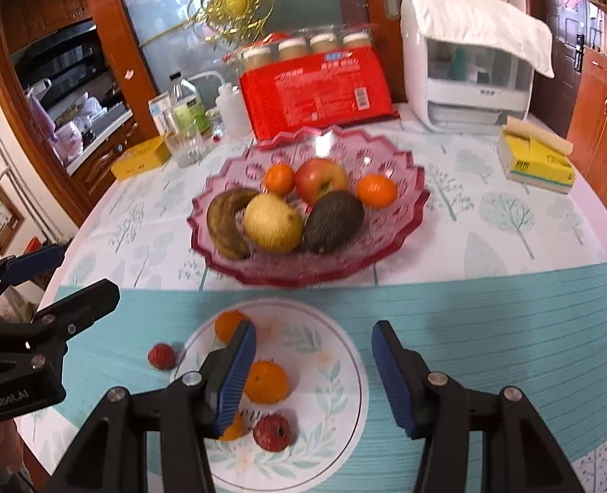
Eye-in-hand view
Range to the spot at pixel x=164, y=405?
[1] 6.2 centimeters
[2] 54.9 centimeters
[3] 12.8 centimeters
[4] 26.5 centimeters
1

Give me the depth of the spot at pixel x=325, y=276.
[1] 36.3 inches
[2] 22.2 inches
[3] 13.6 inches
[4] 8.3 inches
4

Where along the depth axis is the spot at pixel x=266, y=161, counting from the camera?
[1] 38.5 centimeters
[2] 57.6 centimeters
1

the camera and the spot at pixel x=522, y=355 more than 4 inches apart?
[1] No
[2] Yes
2

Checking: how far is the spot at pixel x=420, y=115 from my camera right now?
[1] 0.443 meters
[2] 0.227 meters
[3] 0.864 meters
1

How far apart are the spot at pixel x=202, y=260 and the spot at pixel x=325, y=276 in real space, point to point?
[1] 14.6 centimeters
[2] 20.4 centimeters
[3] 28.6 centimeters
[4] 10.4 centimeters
2

